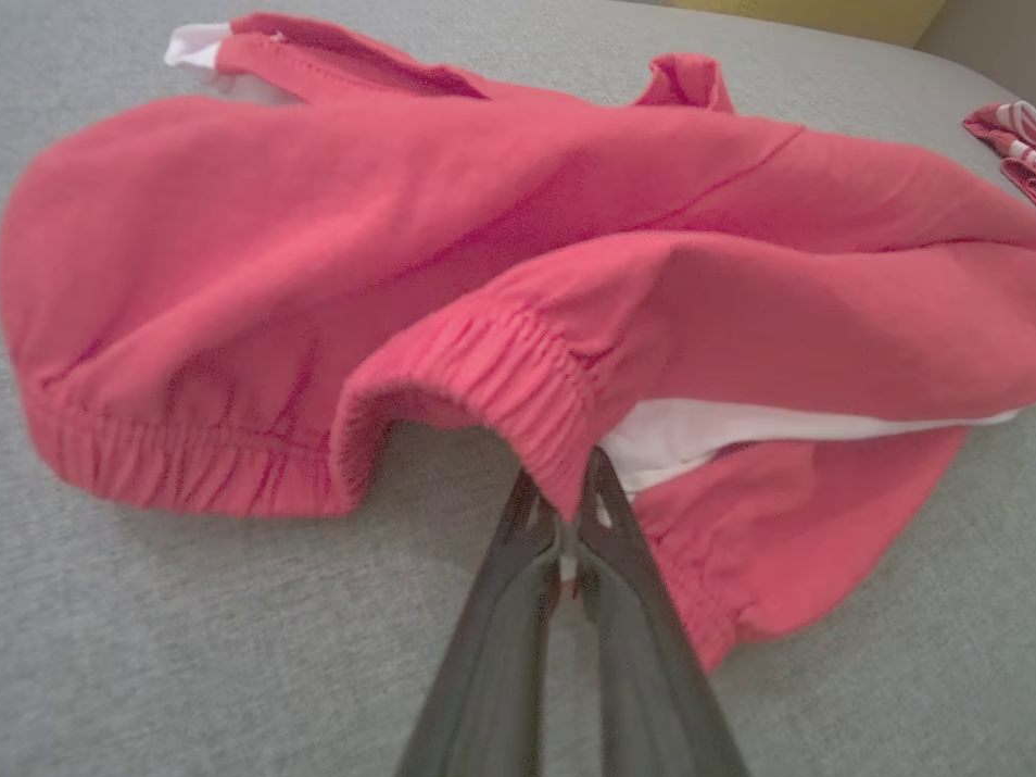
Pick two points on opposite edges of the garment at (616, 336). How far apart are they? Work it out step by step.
Physical size ≈ 20.3 cm
Edges: (26, 171), (963, 433)
Size in pixels = sqrt((963 - 26)^2 + (433 - 171)^2) = 973 px
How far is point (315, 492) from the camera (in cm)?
10.9
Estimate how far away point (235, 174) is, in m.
0.085
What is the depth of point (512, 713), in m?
0.057
